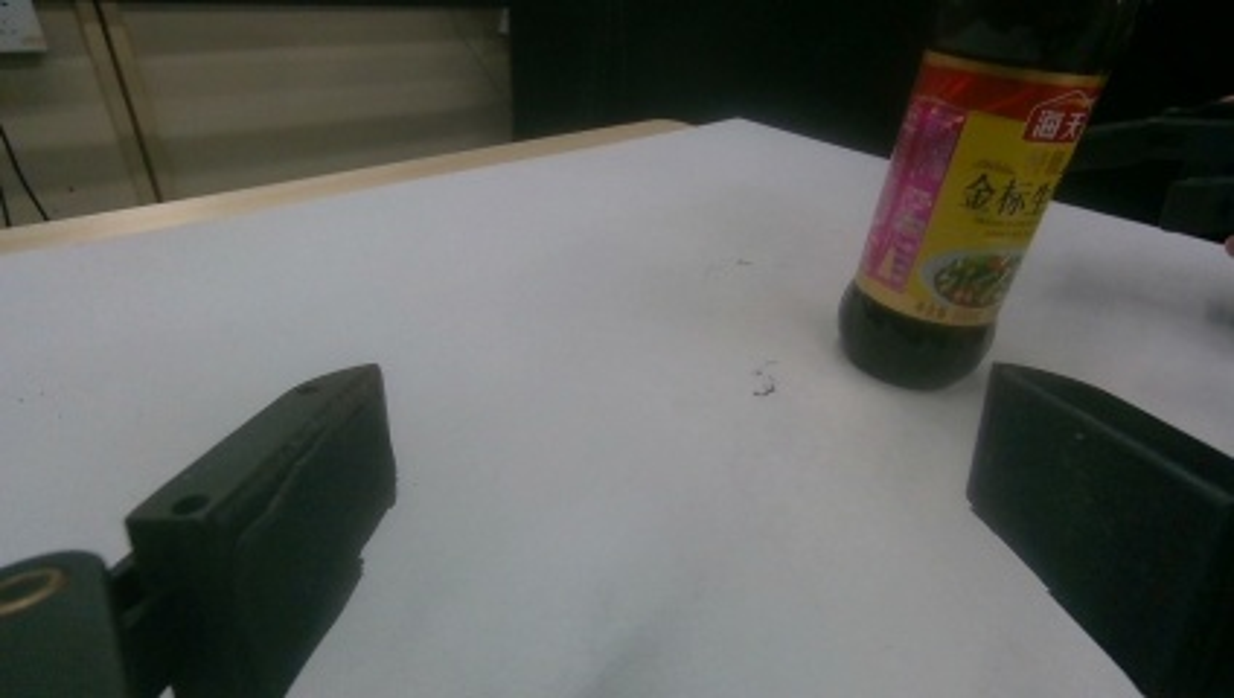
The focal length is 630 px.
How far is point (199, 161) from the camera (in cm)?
129.8
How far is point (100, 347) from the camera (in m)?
0.256
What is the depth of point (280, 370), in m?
0.254
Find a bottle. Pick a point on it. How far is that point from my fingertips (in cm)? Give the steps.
Where the fingertips would meet: pixel (670, 391), depth ~ 11.4 cm
Bottle: pixel (970, 205), depth ~ 23.6 cm
Forward = object depth - fingertip depth = 23.6 - 11.4 = 12.2 cm
Right of the fingertips ~ 12.3 cm
Down from the fingertips ~ -6.2 cm
Straight-line distance = sqrt(forward**2 + right**2 + down**2) = sqrt(12.2**2 + 12.3**2 + (-6.2)**2) = 18.4 cm
